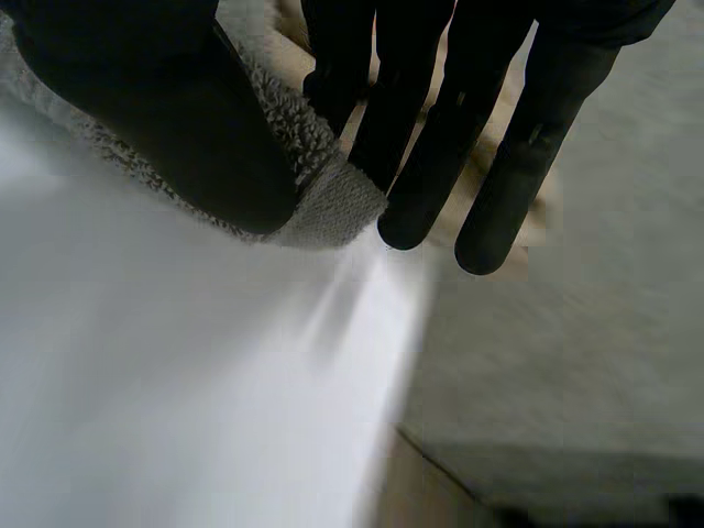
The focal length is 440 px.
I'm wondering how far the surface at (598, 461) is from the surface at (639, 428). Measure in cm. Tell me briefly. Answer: Roughly 16.7 cm in a straight line.
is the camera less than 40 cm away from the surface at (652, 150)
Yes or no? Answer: no
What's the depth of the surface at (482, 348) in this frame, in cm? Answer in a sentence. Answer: That's 92.4 cm.
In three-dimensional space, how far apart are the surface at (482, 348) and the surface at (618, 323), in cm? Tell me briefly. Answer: 26.1 cm
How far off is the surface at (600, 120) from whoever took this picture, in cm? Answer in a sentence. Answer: I'd estimate 58.7 cm.
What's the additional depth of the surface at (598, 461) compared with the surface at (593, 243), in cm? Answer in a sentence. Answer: The surface at (598, 461) is farther by 33.0 cm.
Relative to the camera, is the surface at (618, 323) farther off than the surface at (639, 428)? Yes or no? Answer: no
